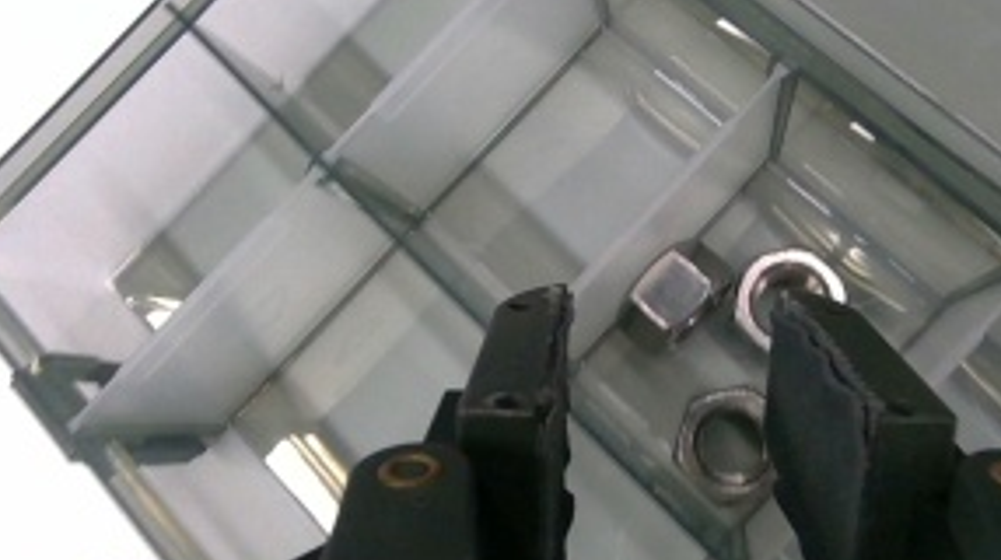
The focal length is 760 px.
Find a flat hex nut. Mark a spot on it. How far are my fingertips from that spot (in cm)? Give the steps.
Where the fingertips would meet: at (654, 334), depth ≈ 11.2 cm
Flat hex nut: at (726, 442), depth ≈ 15.2 cm
Ahead = object depth - fingertip depth = 15.2 - 11.2 = 4.0 cm
Right of the fingertips ≈ 1.8 cm
Down from the fingertips ≈ 2.4 cm
Straight-line distance = √(ahead² + right² + down²) = √(4.0² + 1.8² + 2.4²) = 5.0 cm
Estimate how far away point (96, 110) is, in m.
0.190
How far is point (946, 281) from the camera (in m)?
0.148
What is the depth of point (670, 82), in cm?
16.4
